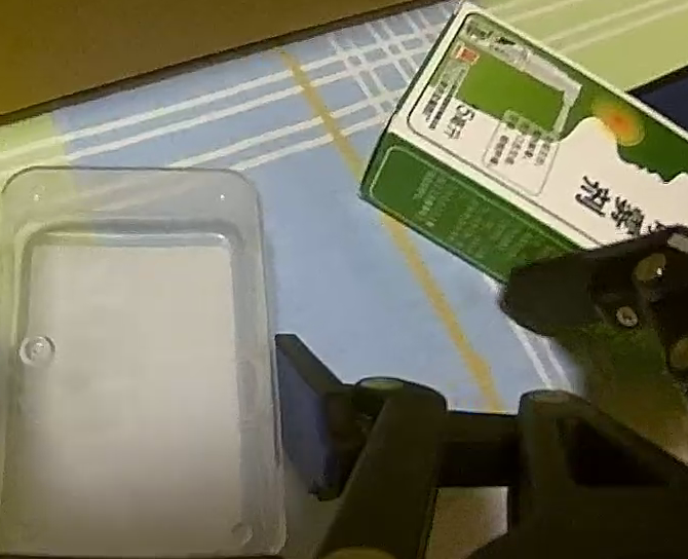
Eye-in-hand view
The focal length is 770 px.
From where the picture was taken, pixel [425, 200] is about 18.6 cm away.
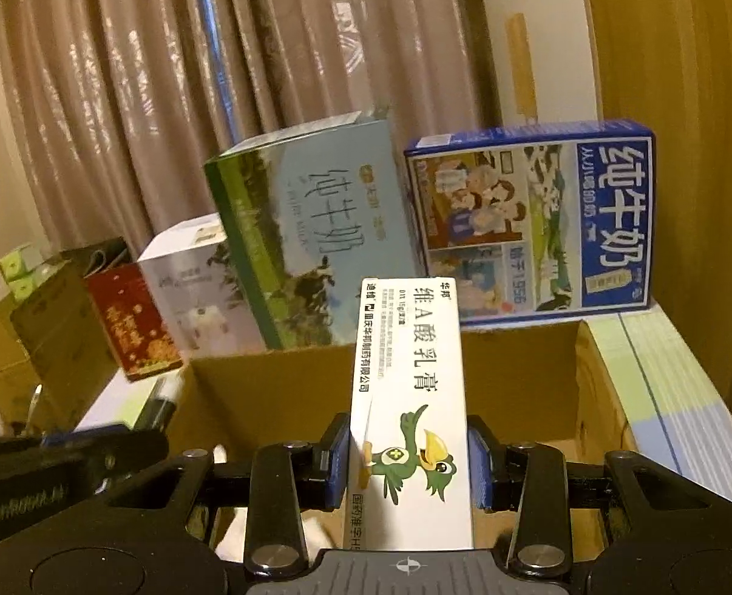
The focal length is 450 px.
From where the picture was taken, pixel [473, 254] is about 51.1 cm away.
